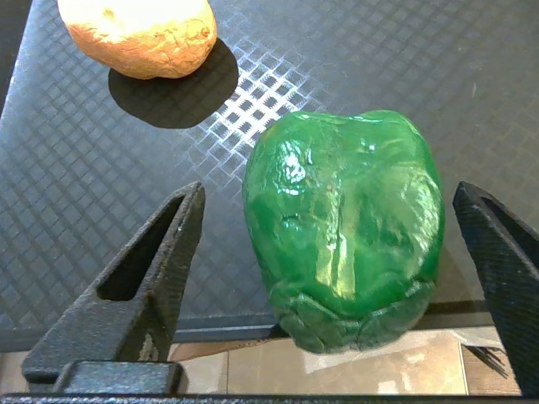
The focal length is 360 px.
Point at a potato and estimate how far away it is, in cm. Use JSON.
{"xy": [138, 34], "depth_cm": 19.7}
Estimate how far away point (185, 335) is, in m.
0.168
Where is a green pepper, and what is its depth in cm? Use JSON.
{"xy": [344, 225], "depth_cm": 11.8}
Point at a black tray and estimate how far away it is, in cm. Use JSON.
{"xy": [80, 184], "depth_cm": 22.4}
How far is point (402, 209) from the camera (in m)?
0.117
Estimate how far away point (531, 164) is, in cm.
17.9
